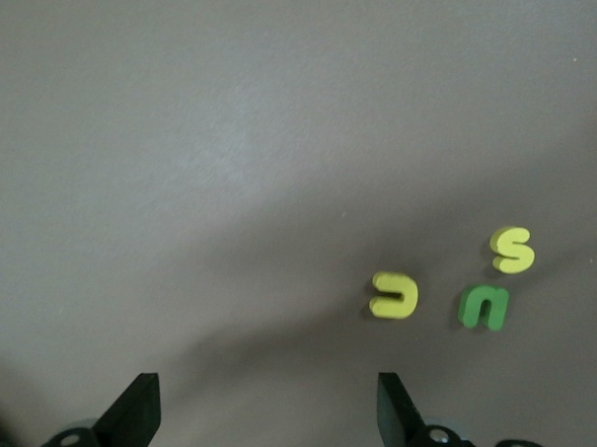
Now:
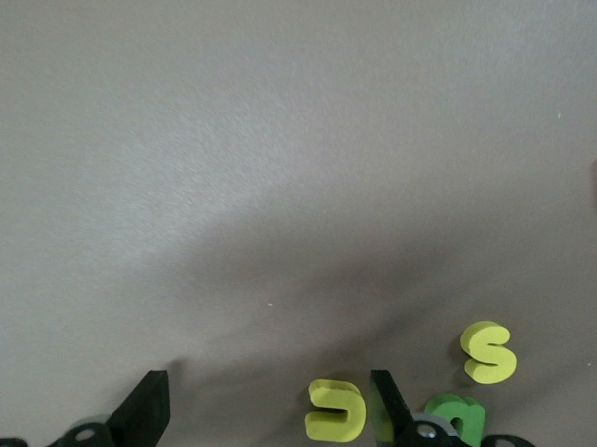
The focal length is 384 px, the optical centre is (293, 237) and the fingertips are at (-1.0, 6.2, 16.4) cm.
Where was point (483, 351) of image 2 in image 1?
[508, 248]
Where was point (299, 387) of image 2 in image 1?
[364, 279]
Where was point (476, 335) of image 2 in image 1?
[502, 235]
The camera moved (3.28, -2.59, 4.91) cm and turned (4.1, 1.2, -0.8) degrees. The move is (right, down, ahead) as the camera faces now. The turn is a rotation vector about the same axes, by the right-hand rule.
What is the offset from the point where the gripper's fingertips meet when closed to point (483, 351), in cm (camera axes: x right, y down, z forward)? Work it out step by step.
Match in image 1: (508, 248)
Lens distortion: small
Corrected for the turn = (508, 248) rotated by (-4.1, -1.2, 0.8) degrees = (498, 278)
Disparity in y = 278 − 351 = -73 px
Pixels from centre = 278 − 237 = 41 px
Depth = (focal length × move down − pixels from centre × move ahead) ÷ disparity = (384 × (-2.59) − 41 × 4.91) ÷ (-73) = (-994.56 − 201.31) ÷ (-73) = -1195.87 ÷ (-73) = 16.4 cm
Right of the camera = (x − centre x) × depth ÷ focal length = (483 − 293) × 16.4 ÷ 384 = 8.1 cm
Down from the camera = (y − centre y) × depth ÷ focal length = (351 − 237) × 16.4 ÷ 384 = 4.9 cm
From the fingertips = (right, down, depth) − fingertips = (8.1, 4.9, 16.4) − (-1.0, 6.2, 16.4) = (9.1, -1.3, 0.0) cm
Between the fingers? no
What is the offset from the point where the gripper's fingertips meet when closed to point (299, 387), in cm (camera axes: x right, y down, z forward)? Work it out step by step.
Match in image 1: (364, 279)
Lens distortion: small
Corrected for the turn = (364, 279) rotated by (-4.1, -1.2, 0.8) degrees = (356, 308)
Disparity in y = 308 − 387 = -79 px
Pixels from centre = 308 − 237 = 71 px
Depth = (focal length × move down − pixels from centre × move ahead) ÷ disparity = (384 × (-2.59) − 71 × 4.91) ÷ (-79) = (-994.56 − 348.61) ÷ (-79) = -1343.17 ÷ (-79) = 17.0 cm
Right of the camera = (x − centre x) × depth ÷ focal length = (299 − 293) × 17.0 ÷ 384 = 0.3 cm
Down from the camera = (y − centre y) × depth ÷ focal length = (387 − 237) × 17.0 ÷ 384 = 6.6 cm
From the fingertips = (right, down, depth) − fingertips = (0.3, 6.6, 17.0) − (-1.0, 6.2, 16.4) = (1.3, 0.4, 0.6) cm
Between the fingers? maybe
